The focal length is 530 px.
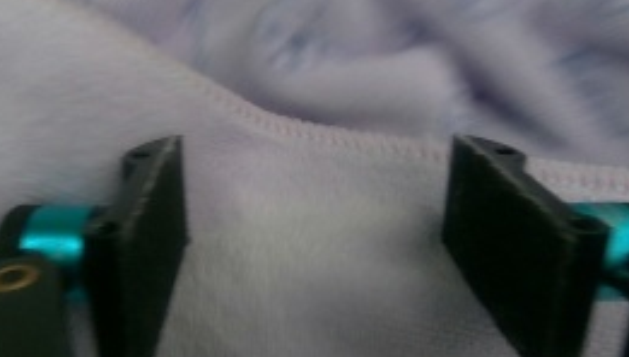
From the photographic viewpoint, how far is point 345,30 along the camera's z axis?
179 millimetres

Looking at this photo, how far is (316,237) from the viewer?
149 millimetres

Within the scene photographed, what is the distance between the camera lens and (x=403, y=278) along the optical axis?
136mm

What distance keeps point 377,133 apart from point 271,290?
0.208ft

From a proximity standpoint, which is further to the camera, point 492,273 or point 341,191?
point 341,191

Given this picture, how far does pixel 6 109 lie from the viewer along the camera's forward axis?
14.7 centimetres

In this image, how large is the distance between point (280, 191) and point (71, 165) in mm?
61

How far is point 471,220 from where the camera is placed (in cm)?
11.0

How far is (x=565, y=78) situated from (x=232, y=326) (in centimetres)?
13.5

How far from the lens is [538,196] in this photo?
0.087 meters

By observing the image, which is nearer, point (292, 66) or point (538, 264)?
point (538, 264)

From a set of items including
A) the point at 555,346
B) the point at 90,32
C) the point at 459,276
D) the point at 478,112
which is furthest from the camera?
the point at 478,112

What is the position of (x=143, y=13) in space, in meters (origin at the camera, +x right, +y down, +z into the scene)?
(-0.061, -0.059, 0.179)

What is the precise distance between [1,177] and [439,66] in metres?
0.139

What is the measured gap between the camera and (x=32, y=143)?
0.474 feet

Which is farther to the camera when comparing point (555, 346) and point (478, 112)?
point (478, 112)

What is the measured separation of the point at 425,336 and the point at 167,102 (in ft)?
0.317

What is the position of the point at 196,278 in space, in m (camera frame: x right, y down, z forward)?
(-0.031, 0.026, 0.136)

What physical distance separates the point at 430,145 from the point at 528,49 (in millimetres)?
57

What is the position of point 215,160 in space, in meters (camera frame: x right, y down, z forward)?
(-0.030, -0.006, 0.157)

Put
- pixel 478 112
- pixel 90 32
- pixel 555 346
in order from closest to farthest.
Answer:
pixel 555 346, pixel 90 32, pixel 478 112

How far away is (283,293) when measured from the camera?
0.136 meters

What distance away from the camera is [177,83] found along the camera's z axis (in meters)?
0.156
